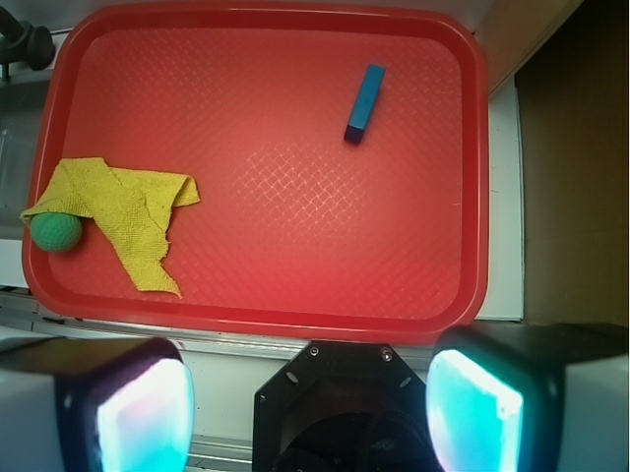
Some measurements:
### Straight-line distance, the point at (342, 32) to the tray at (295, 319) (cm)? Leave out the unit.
28.0

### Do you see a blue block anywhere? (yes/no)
yes

